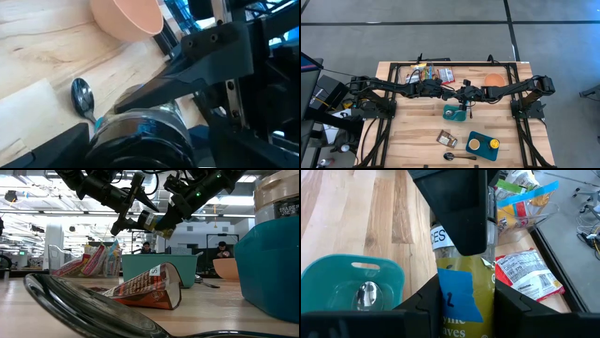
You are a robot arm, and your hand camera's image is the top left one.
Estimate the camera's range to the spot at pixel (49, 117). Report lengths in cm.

25.9 centimeters

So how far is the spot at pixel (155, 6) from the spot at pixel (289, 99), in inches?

14.0 inches

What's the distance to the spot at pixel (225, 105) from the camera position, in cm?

17.0 centimeters

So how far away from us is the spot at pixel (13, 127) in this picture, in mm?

223 millimeters

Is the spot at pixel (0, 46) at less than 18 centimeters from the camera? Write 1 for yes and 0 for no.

0

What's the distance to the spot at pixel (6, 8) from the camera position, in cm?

27.4 centimeters

